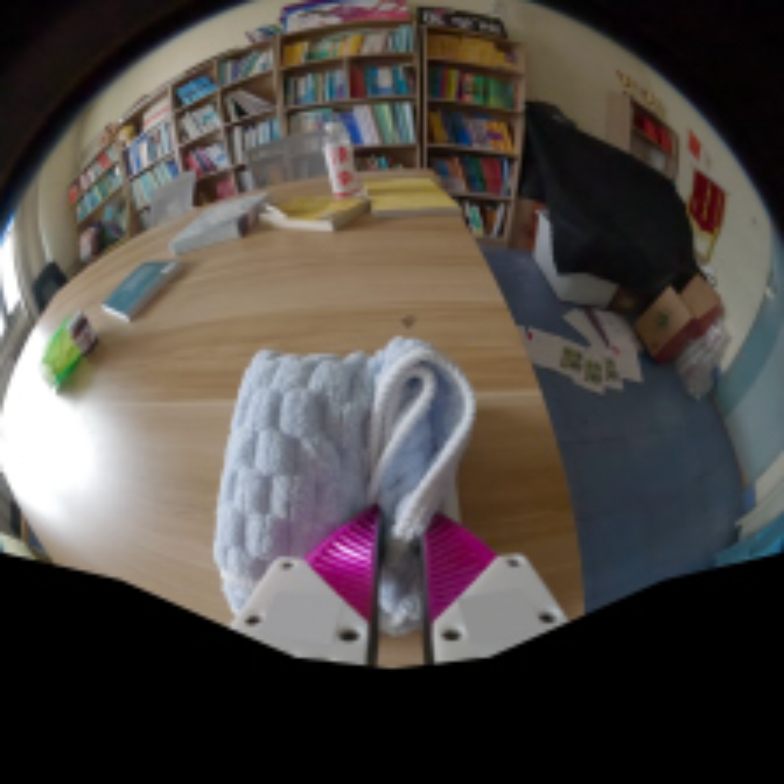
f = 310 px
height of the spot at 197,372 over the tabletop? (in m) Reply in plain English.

It's 0.000 m up.

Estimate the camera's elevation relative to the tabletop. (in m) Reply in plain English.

It's 0.233 m up.

